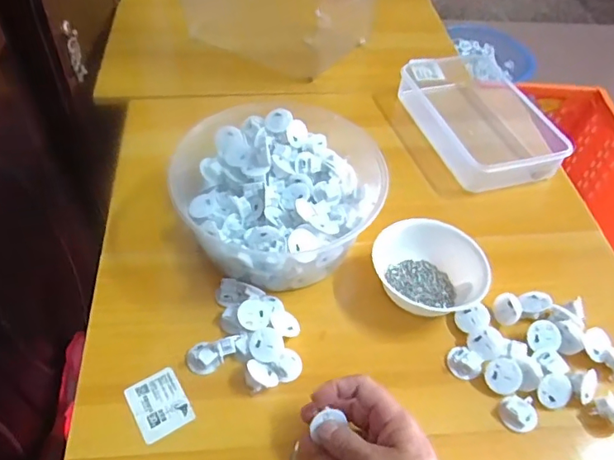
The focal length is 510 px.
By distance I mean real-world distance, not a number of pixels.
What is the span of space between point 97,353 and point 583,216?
1.950 ft

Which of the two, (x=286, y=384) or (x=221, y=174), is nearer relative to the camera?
(x=286, y=384)

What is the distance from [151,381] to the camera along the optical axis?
48.3 centimetres

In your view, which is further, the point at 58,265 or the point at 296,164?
the point at 58,265

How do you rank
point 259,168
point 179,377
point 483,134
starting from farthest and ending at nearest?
point 483,134 → point 259,168 → point 179,377

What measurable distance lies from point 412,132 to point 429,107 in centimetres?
4.9

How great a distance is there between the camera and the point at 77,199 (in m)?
0.813

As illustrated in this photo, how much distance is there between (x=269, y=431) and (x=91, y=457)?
0.157 meters

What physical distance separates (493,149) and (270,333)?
0.420 meters

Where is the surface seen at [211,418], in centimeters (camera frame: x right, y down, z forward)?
(-8.9, 17.4, 46.6)

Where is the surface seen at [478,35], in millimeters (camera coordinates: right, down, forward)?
(408, -467, 1261)

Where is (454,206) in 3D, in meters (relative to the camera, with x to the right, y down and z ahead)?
(0.187, -0.031, 0.671)

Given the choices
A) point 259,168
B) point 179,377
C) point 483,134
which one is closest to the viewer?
point 179,377

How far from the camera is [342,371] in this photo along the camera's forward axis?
20.16 inches

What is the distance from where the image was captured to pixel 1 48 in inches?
22.61

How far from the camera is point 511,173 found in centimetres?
66.2

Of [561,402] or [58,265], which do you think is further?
[58,265]

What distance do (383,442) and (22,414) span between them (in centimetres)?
53.3

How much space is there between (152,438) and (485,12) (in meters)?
1.823

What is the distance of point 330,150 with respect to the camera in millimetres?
596

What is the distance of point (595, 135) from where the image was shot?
3.766ft

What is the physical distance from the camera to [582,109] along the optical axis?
1144mm

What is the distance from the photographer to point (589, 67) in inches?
59.67
